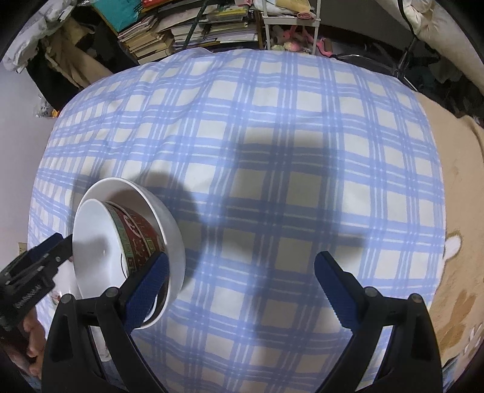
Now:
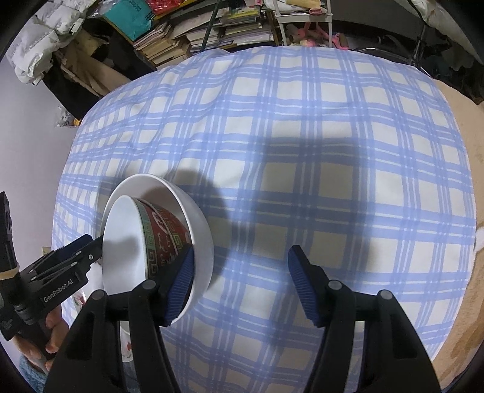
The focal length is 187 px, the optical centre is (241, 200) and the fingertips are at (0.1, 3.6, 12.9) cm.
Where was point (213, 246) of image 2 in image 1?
[184, 249]
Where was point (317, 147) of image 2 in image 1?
[288, 155]
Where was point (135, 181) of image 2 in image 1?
[106, 184]
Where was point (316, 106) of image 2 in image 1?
[290, 114]
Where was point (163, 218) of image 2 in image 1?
[136, 223]
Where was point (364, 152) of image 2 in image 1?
[333, 163]
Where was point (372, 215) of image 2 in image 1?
[338, 224]
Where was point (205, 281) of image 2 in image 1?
[178, 283]
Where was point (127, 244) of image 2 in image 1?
[97, 246]
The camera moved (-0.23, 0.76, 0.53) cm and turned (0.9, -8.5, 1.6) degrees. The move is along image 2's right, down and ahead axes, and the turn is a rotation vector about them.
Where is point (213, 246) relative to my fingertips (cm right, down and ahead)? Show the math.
Same point in image 1: (184, 249)
Lens distortion: small
Corrected for the turn = (184, 249) rotated by (-0.9, 8.5, -1.6) degrees = (214, 252)
Shift in y = 252 − 246 = 6 px, too small to triangulate
Depth ≈ 14.0 cm
Right of the camera = (x − centre x) × depth ÷ focal length = (213 − 241) × 14.0 ÷ 187 = -2.1 cm
Down from the camera = (y − centre y) × depth ÷ focal length = (246 − 200) × 14.0 ÷ 187 = 3.4 cm
From the fingertips = (right, down, depth) − fingertips = (-2.1, 3.4, 14.0) − (0.1, 3.6, 12.9) = (-2.2, -0.2, 1.1) cm
Would the fingertips close on that exact spot? maybe
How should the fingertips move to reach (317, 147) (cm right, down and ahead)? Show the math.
Same point in image 1: (288, 155)
Lens distortion: small
Corrected for the turn = (288, 155) rotated by (-0.9, 8.5, -1.6) degrees = (317, 154)
Shift in y = 154 − 147 = 7 px, too small to triangulate
Depth ≈ 15.5 cm
Right of the camera ≈ 6.9 cm
Down from the camera ≈ -4.8 cm
From the fingertips = (right, down, depth) − fingertips = (6.9, -4.8, 15.5) − (0.1, 3.6, 12.9) = (6.8, -8.4, 2.6) cm
Would the fingertips close on that exact spot? no
